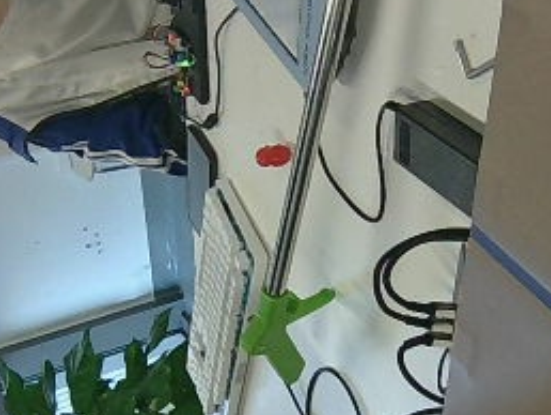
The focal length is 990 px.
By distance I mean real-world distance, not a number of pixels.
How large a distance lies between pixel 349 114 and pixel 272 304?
0.632ft

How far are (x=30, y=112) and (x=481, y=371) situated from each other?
3.232 ft

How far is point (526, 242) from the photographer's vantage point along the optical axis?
0.560 metres

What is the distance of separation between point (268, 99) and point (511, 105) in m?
0.499

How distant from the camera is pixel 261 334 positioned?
94.6 centimetres

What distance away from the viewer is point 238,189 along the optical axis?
3.840 feet

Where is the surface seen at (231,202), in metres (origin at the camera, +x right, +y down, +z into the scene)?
(-0.051, -0.006, 1.172)

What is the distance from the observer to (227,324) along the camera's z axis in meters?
1.254

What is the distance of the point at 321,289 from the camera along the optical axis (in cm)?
101.0

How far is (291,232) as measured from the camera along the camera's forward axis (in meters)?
0.873

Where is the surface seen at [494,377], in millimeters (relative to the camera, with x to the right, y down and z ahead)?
(140, 109, 626)

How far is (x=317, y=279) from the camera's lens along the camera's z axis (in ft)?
3.409

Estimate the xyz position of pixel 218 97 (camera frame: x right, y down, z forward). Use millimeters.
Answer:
(-64, -124, 1148)

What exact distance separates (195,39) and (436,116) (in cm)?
48.7

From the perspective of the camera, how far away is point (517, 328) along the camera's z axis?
1.935ft

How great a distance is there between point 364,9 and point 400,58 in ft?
0.196

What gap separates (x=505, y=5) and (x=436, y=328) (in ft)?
0.979

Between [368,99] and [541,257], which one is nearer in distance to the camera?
[541,257]

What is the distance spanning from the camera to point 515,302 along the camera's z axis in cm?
58.5
